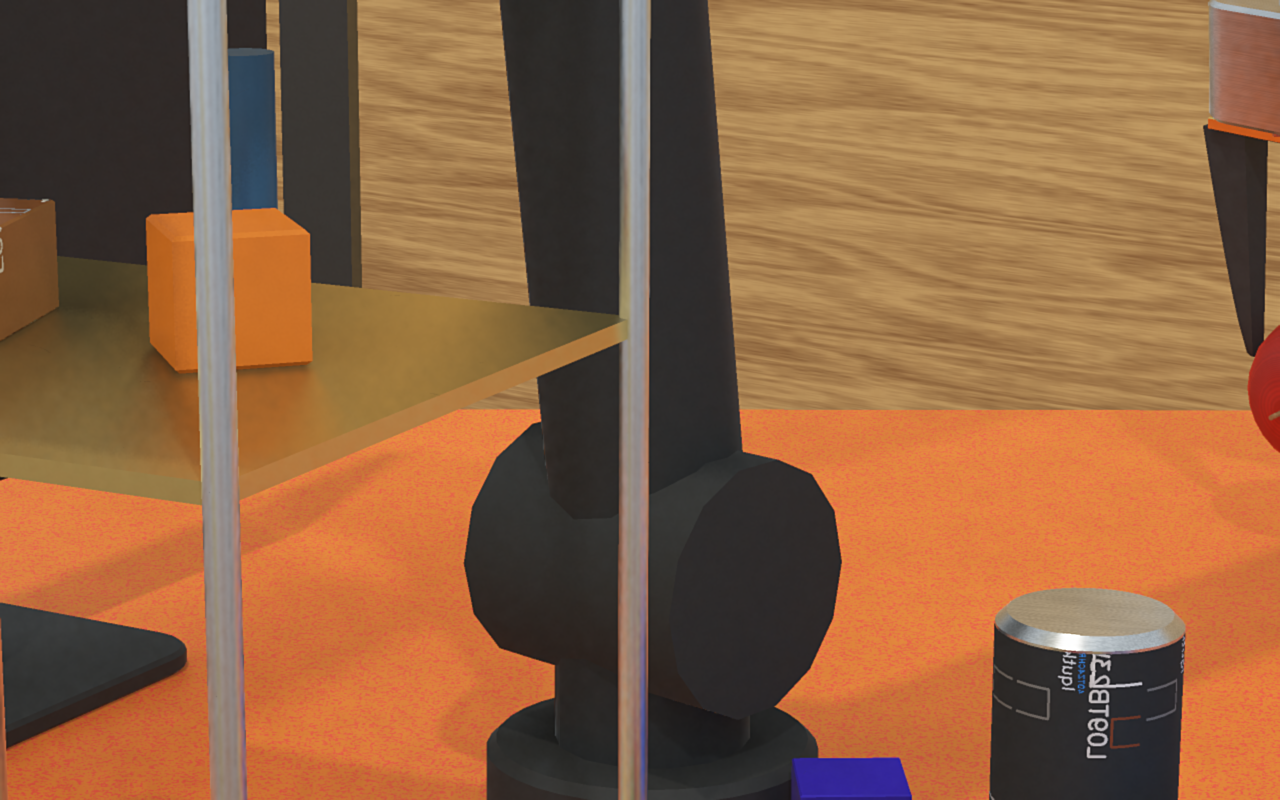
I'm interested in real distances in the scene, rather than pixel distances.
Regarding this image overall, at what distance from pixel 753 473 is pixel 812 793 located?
0.119 meters

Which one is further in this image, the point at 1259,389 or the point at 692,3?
the point at 1259,389

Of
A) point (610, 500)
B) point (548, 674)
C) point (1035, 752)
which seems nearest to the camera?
point (1035, 752)

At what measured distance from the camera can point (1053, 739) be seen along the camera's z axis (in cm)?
109.3

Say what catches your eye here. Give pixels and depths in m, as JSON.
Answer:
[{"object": "block", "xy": [257, 289], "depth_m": 0.932}]

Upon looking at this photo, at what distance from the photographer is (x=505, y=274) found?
4.330 metres

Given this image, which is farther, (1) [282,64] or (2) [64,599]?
(1) [282,64]

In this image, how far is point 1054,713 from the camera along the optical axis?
1090 millimetres

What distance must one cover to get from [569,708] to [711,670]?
7.0cm

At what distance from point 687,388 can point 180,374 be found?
28.6 centimetres

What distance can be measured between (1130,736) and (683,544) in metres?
0.178

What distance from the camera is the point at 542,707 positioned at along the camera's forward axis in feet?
4.198

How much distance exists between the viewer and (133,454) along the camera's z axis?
33.00 inches

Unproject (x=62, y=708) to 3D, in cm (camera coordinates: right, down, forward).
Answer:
(-24.6, 13.1, 136.0)

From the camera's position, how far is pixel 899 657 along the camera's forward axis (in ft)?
4.783

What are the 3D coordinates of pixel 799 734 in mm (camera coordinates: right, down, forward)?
(62, 131, 1249)

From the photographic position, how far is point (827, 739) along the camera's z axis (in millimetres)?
1348

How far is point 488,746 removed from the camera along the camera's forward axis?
124.3 centimetres
